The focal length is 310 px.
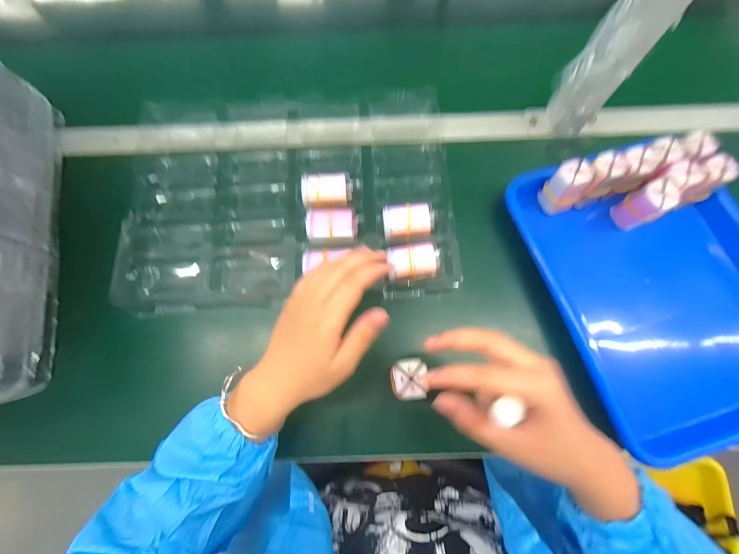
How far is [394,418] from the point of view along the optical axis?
1.153 feet

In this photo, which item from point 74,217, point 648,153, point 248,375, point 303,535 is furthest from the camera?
point 74,217

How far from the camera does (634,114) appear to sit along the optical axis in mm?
581

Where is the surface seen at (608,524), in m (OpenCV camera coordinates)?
(0.167, 0.173, 0.218)

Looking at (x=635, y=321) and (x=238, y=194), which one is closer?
(x=635, y=321)

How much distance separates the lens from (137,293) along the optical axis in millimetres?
382

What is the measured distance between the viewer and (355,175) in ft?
1.39

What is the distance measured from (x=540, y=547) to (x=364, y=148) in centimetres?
41.6

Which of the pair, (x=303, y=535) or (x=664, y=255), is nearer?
(x=303, y=535)

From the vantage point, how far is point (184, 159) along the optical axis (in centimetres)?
43.4

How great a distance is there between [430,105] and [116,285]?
18.11 inches

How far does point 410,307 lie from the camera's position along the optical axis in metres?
0.37

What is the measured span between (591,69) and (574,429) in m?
0.35

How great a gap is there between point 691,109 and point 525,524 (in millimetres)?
727

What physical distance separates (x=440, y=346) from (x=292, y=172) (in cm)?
30.9

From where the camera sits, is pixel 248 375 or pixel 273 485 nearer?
pixel 248 375

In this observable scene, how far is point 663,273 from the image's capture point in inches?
14.68

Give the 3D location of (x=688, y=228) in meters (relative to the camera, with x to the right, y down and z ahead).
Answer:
(0.382, -0.059, 0.374)

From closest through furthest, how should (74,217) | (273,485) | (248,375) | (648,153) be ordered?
(248,375) → (273,485) → (648,153) → (74,217)

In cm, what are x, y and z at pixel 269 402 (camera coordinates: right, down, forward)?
(-8.2, 10.3, 25.7)

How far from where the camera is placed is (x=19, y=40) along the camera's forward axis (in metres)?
0.42

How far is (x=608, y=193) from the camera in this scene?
0.38 meters

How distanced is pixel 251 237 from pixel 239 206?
0.162ft
